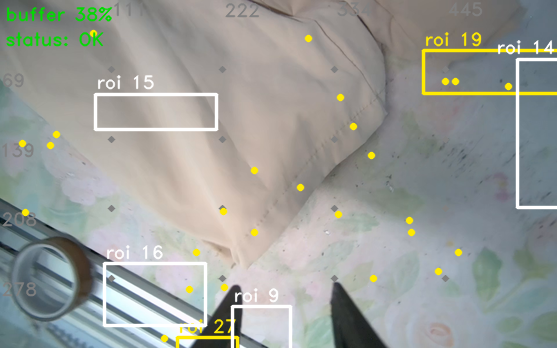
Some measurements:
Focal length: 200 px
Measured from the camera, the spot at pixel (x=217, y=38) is 18.4 cm away.
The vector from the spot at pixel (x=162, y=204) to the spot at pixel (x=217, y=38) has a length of 16.6 cm.
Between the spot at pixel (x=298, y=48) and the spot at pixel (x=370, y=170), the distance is 13.1 cm.
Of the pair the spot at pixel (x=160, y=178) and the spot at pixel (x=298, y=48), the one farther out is the spot at pixel (x=160, y=178).
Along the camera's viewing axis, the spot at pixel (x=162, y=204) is 21.1 cm out.
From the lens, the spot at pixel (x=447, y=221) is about 20.1 cm away.
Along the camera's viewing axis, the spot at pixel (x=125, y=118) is 21.2 cm out.
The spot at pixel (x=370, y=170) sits 20.5 cm from the camera.
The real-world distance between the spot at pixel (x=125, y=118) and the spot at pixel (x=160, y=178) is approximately 7.2 cm.
